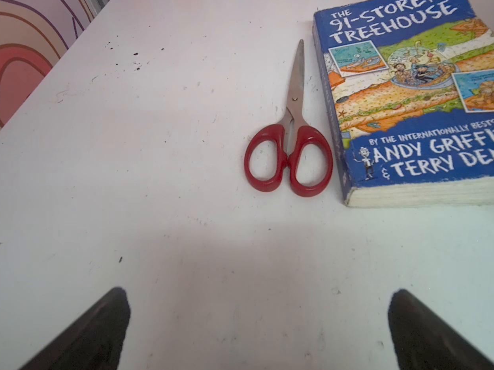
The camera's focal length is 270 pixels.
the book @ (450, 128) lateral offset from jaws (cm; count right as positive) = 12
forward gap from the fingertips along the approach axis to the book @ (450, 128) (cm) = 10
